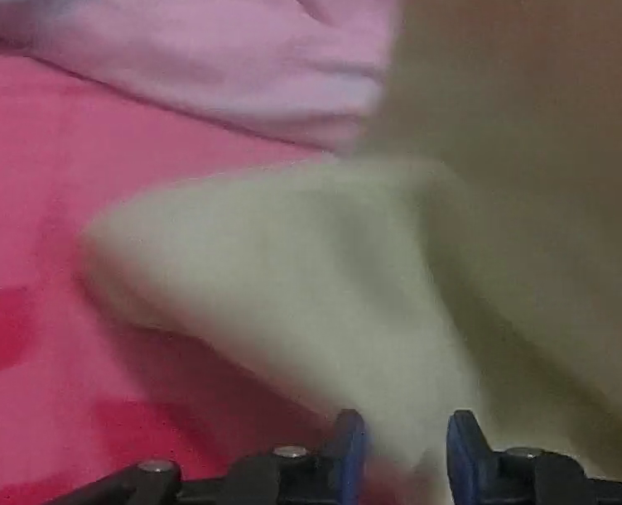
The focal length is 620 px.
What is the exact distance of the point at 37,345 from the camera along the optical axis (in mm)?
227

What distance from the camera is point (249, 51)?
0.383 metres

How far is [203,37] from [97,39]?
0.069 metres

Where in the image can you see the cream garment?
[609, 211]

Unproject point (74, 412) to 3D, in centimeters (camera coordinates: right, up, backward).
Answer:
(-8.9, -5.7, -21.1)

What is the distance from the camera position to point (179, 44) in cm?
36.9

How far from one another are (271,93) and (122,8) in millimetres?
115

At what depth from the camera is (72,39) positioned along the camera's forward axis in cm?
36.3

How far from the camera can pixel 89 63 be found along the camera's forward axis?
366mm

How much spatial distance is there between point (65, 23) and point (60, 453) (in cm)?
28.1

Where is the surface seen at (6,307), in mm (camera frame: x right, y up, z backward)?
(-128, -21, -235)

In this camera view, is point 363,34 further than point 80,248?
Yes

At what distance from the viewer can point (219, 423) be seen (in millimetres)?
226

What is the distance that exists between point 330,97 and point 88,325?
222 mm

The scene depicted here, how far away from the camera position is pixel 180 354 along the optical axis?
246 millimetres

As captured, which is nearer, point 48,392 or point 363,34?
point 48,392

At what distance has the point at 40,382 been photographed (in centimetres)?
21.6

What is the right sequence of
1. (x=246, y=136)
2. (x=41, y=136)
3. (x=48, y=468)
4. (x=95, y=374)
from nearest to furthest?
(x=48, y=468) < (x=95, y=374) < (x=41, y=136) < (x=246, y=136)
